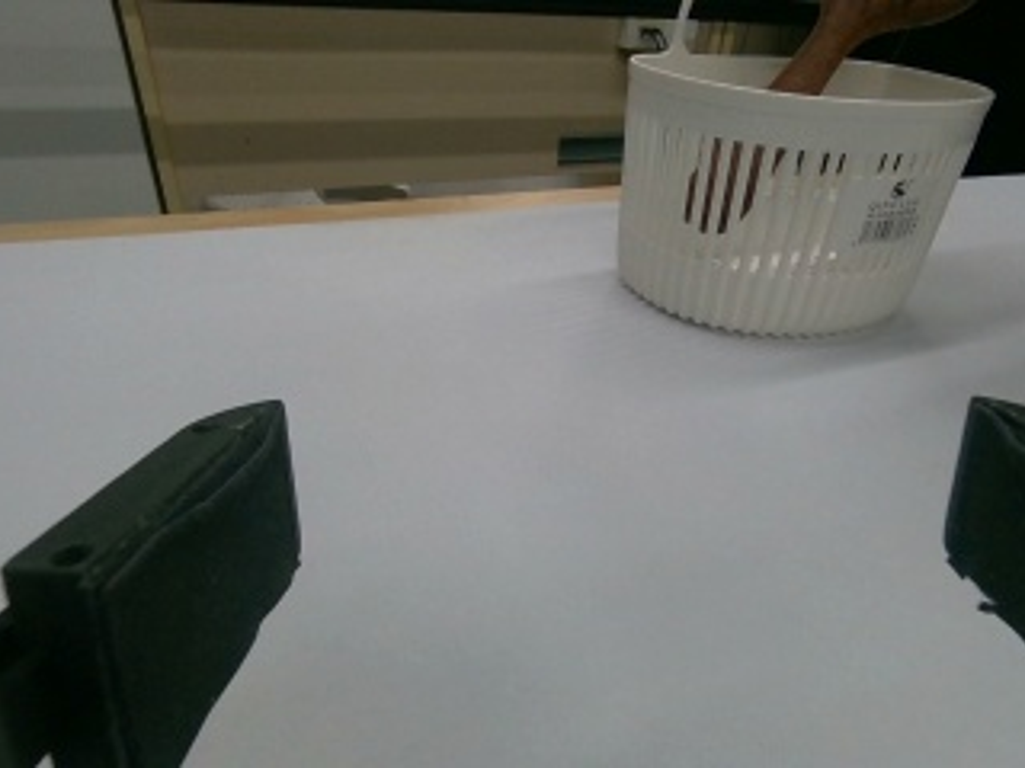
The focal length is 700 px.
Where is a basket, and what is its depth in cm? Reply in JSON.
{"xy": [802, 209], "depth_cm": 26.8}
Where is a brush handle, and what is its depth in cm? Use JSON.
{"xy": [831, 49], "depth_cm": 31.0}
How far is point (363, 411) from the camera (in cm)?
24.0
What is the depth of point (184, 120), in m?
1.222
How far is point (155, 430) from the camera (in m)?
0.224
